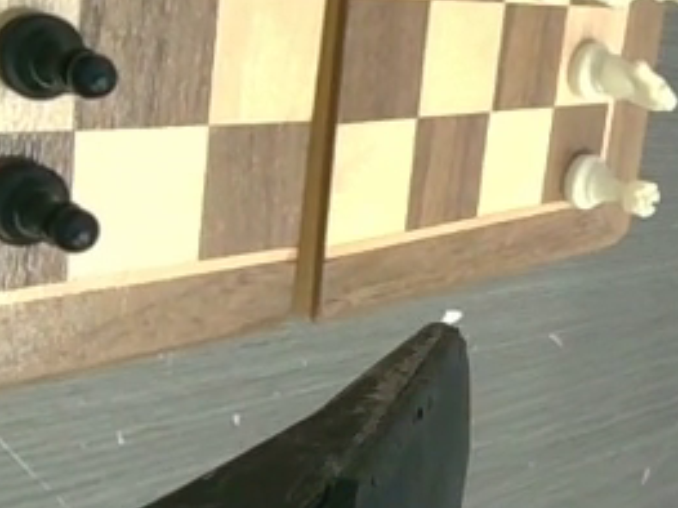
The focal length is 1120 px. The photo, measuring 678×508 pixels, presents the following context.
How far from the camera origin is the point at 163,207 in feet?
0.82

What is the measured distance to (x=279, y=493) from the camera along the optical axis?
9.3cm

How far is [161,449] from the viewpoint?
0.30 meters

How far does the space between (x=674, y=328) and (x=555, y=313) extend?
97mm

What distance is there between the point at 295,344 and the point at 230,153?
83mm

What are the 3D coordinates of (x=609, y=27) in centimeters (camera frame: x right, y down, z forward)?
(8.4, -7.1, 33.9)

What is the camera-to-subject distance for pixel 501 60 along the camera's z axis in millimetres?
308

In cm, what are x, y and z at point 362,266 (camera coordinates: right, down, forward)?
(0.7, 0.3, 29.3)

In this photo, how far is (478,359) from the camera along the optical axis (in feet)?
1.27

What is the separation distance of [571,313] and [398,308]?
0.10 metres

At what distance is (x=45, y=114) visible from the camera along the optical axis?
8.95 inches

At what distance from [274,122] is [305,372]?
94 mm

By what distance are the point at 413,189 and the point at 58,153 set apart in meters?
0.10

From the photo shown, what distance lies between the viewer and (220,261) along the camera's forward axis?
265mm

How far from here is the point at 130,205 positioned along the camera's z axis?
0.24 meters

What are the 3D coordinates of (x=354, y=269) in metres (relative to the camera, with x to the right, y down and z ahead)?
(0.005, 0.004, 0.292)

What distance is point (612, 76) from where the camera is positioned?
32.5 centimetres
